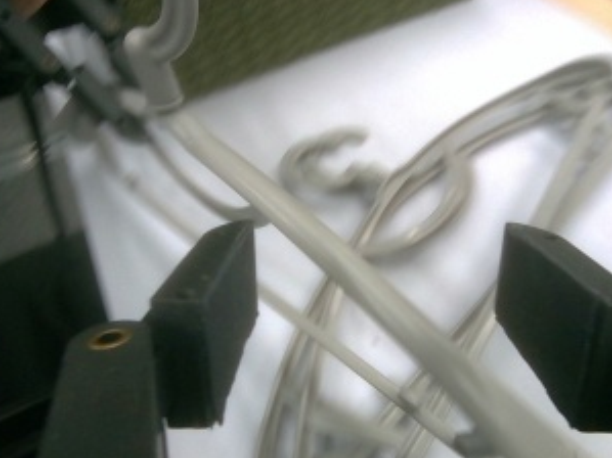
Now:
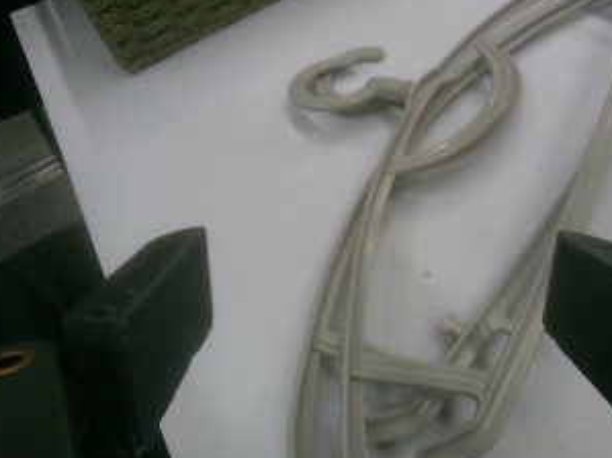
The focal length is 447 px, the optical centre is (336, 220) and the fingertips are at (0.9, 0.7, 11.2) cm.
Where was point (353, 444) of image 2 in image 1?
out of view
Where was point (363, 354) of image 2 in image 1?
[316, 405]
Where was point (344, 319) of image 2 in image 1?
[306, 373]
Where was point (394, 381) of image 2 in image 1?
[337, 427]
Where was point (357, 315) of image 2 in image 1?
[315, 371]
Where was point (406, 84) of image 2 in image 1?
[380, 176]
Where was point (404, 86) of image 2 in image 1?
[378, 177]
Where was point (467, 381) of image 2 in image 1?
[391, 436]
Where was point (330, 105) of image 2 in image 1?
[315, 183]
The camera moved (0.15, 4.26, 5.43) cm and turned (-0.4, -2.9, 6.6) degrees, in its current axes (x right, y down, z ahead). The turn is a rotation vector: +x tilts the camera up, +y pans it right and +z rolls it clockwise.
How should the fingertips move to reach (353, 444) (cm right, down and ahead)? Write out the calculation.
In image 1: out of view, so can't triangulate
Depth: about 17.1 cm
Right of the camera = (x - centre x) * depth / focal length = (353 - 336) * 17.1 / 447 = 0.7 cm
Down from the camera = (y - centre y) * depth / focal length = (444 - 220) * 17.1 / 447 = 8.6 cm
Offset = (right, down, depth) - fingertips = (0.7, 8.6, 17.1) - (0.9, 0.7, 11.2) = (-0.2, 7.9, 5.9) cm
Would the fingertips close on that exact spot? no
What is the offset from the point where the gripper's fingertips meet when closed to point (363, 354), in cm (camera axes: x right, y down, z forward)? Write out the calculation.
In image 1: (316, 405)
Lens distortion: small
Without the rotation = (316, 405) rotated by (0.4, 2.9, -6.6) degrees = (360, 401)
Shift in y = 401 - 354 = 47 px
Pixels from centre = 401 - 220 = 181 px
Depth = (focal length * move down - pixels from centre * move ahead) / shift = (447 * 4.26 - 181 * 5.43) / 47 = (1904.22 - 982.83) / 47 = 921.39 / 47 = 19.6 cm
Right of the camera = (x - centre x) * depth / focal length = (363 - 336) * 19.6 / 447 = 1.2 cm
Down from the camera = (y - centre y) * depth / focal length = (354 - 220) * 19.6 / 447 = 5.9 cm
Offset = (right, down, depth) - fingertips = (1.2, 5.9, 19.6) - (0.9, 0.7, 11.2) = (0.3, 5.2, 8.4) cm
Would the fingertips close on that exact spot? no
